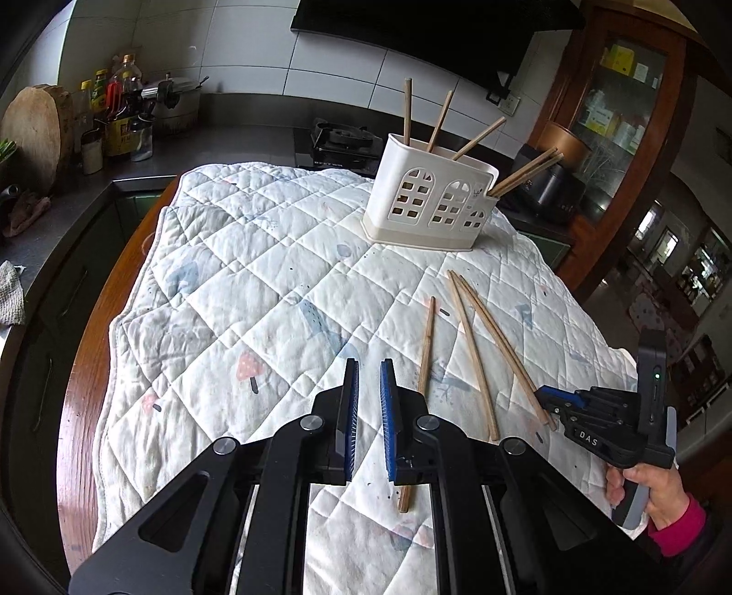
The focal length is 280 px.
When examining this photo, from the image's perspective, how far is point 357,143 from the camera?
0.74m

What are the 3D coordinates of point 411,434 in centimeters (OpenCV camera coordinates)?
(1.3, 4.3, 7.9)

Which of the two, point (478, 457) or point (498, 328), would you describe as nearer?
point (478, 457)

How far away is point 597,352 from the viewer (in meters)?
0.37

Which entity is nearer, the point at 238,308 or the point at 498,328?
the point at 238,308

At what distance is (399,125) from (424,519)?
3.877 feet

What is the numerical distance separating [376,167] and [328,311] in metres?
0.57

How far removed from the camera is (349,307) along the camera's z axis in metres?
0.29

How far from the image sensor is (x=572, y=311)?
432 mm

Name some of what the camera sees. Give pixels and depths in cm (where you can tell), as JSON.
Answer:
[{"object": "round chopping block", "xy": [34, 132]}, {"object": "quilted cloth", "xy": [255, 283], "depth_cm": 27.6}, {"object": "gas stove", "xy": [340, 135], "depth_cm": 71.6}, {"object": "wooden table", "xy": [91, 348]}, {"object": "white plastic utensil holder", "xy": [429, 200], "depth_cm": 35.8}, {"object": "glass cabinet", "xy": [618, 114]}]

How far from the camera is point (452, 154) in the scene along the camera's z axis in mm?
375

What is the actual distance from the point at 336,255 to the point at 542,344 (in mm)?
306

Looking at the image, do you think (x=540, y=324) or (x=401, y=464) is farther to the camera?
(x=540, y=324)

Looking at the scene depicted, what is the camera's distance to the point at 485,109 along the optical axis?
3.256 feet

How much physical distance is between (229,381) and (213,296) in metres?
0.10

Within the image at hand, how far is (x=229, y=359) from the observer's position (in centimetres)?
20.9

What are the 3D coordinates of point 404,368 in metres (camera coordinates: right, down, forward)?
(0.032, 0.066, 0.250)

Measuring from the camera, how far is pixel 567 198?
0.86 meters
